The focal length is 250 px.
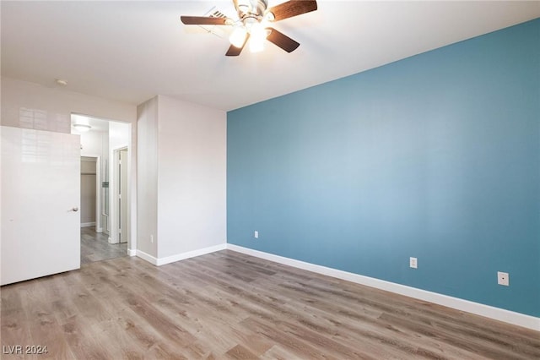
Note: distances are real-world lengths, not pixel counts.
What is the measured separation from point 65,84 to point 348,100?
4.02 meters

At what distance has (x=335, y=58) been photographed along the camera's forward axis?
2.90 meters

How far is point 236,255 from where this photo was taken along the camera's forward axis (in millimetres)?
4531

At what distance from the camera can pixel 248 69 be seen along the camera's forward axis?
317cm

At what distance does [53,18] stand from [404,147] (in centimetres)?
369

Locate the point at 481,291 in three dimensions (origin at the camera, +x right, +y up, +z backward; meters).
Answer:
(2.11, -1.11, -2.47)

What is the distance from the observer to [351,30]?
235cm

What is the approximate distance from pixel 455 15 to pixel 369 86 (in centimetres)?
111

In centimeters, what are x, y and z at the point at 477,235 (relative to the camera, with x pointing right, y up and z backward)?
(209, -56, -250)

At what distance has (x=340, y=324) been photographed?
92.0 inches

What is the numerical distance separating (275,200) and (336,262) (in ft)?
4.56

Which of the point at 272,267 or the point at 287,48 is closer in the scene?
the point at 287,48

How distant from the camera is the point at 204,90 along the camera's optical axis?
12.7ft

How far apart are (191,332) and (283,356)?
33.8 inches

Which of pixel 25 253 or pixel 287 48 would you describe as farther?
pixel 25 253

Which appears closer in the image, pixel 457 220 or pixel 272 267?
pixel 457 220

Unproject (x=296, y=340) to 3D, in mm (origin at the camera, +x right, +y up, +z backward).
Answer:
(226, -1368, -2109)

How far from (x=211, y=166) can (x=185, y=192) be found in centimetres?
74

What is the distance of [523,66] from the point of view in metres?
2.29

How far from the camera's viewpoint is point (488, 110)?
2453 millimetres

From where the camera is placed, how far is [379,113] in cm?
313
